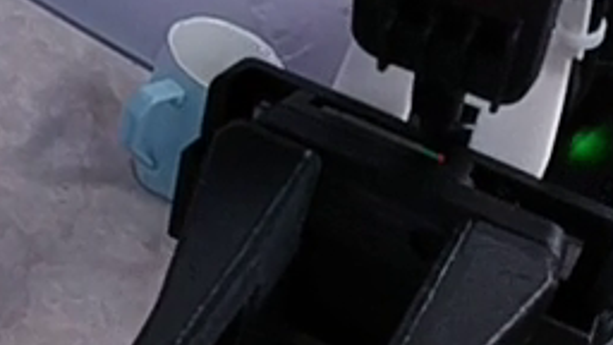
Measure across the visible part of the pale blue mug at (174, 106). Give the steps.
Real size ≈ 11.7 cm
Edge pixels: (132, 159), (240, 27)
Size in pixels = √((240 − 132)² + (159 − 27)²) = 171 px
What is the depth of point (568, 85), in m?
0.174
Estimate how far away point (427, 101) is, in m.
0.168
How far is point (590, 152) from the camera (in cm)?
25.9
